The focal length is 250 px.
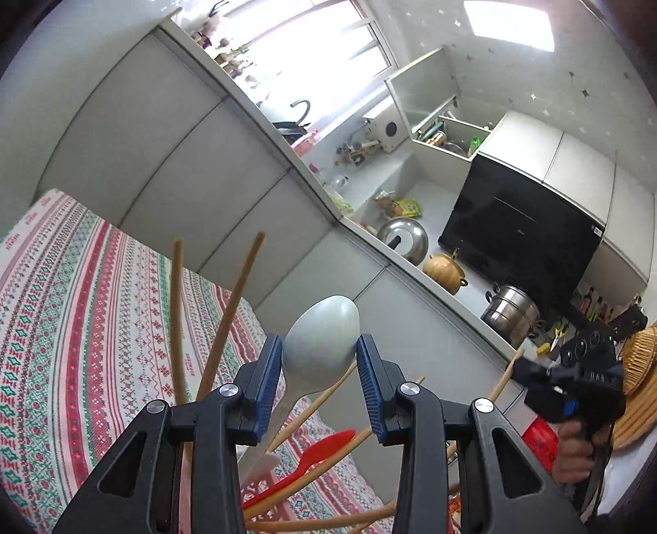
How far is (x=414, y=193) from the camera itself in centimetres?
176.4

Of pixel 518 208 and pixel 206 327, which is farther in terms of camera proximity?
pixel 518 208

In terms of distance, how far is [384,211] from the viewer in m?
1.678

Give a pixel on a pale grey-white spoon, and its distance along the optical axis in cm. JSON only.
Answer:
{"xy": [322, 337], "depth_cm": 11.5}

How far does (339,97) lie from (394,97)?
47.7cm

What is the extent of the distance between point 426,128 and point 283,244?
1.332 meters

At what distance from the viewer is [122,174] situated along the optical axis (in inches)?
23.25

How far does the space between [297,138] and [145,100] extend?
43.26 inches

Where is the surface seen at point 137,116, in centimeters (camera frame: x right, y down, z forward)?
(-57.7, -50.8, 51.1)

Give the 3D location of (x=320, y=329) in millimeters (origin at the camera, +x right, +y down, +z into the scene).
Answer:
(0, 24, 117)

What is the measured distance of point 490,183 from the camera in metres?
1.127

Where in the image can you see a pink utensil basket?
(263, 485)

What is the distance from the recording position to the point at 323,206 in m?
1.166

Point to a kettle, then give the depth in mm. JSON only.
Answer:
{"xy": [444, 267], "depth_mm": 1109}

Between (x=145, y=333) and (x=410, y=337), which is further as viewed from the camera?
(x=410, y=337)

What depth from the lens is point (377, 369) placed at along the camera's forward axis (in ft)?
0.289

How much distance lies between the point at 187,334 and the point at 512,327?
45.56 inches

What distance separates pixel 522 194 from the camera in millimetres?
976

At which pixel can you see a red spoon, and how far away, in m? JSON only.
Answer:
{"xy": [316, 450], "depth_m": 0.147}

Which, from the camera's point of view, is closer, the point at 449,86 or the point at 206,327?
the point at 206,327

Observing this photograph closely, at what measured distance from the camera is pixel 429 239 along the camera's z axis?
1.555 meters
